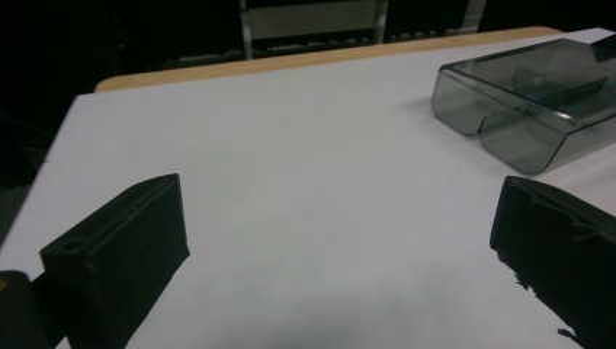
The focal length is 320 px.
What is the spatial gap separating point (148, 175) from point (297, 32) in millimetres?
1641

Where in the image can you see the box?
(533, 105)

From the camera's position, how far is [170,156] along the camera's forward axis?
26.9 cm

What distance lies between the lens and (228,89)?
36.6cm

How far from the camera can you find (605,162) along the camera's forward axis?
0.259m

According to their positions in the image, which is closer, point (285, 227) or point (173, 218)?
point (173, 218)

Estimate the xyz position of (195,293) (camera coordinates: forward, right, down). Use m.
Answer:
(0.174, -0.063, 0.065)

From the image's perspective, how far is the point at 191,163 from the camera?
262mm

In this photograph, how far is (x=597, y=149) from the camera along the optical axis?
271 mm

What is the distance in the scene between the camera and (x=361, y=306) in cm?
16.8

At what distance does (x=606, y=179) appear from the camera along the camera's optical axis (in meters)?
0.243

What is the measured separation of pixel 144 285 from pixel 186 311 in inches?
4.27

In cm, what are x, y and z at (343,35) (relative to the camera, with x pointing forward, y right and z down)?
(201.9, 22.8, -89.3)

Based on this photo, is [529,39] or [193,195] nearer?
[193,195]

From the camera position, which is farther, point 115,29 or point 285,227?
point 115,29

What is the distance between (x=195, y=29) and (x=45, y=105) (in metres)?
1.042

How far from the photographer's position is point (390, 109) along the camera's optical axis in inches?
12.85

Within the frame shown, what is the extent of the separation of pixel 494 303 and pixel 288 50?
2.114 metres
